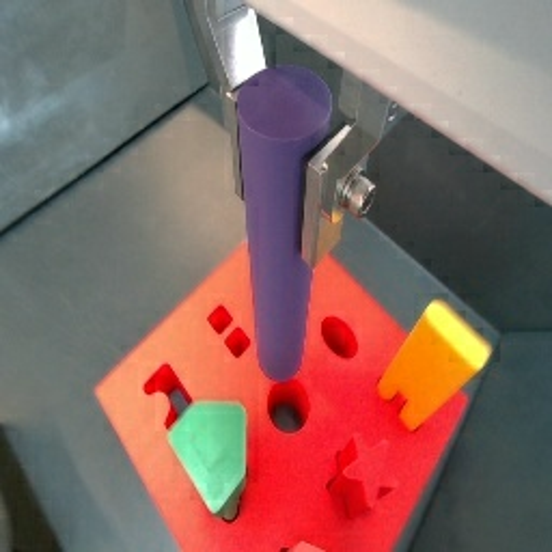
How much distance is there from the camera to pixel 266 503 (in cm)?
25.3

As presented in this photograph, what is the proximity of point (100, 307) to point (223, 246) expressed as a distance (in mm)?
147

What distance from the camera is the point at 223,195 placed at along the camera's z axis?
0.447m

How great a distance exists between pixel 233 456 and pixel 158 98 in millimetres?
450

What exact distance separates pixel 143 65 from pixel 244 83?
442mm

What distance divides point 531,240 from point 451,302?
0.099 meters

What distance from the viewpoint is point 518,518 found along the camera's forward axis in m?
0.248

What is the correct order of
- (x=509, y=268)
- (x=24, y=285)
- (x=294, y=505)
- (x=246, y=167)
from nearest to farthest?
(x=246, y=167) → (x=294, y=505) → (x=509, y=268) → (x=24, y=285)

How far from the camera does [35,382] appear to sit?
0.334m

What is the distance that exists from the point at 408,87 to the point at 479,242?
1.095 ft

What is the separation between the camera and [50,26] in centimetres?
42.8

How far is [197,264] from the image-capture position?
15.74 inches

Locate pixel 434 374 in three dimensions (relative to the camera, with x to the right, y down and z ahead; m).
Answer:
(0.111, 0.050, 0.226)

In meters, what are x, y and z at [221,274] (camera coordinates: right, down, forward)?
(-0.049, -0.001, 0.337)

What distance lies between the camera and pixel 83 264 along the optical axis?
39.4 cm

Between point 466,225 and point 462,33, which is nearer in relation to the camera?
point 462,33

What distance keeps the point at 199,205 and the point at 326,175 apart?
35.0 cm

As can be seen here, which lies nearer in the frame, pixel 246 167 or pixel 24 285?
pixel 246 167

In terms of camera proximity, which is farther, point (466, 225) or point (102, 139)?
point (102, 139)

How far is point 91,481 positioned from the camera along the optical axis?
29.9 centimetres

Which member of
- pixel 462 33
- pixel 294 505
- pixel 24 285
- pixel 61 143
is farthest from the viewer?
pixel 61 143

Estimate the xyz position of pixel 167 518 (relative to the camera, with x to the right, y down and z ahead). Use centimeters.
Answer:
(-7.6, 13.4, 24.6)

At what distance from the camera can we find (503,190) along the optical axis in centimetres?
30.9
